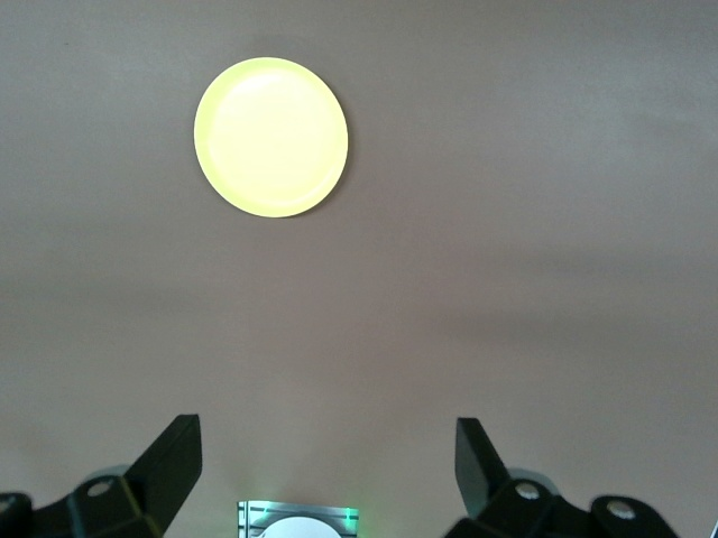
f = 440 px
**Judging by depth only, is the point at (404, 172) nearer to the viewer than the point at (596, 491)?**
yes

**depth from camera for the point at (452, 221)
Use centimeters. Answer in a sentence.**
I'd estimate 55.9 centimeters.

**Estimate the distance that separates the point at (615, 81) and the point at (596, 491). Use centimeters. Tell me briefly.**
Estimated: 59.5 centimeters.

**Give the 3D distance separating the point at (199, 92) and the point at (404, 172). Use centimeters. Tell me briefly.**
About 26.7 centimeters.

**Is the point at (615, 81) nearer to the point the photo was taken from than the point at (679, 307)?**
yes

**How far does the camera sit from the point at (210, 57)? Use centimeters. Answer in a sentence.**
It's 51.0 centimeters away.

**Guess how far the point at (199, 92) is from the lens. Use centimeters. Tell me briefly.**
Looks like 52.1 centimeters.

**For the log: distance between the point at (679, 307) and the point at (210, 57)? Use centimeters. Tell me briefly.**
roughly 68.7 centimeters

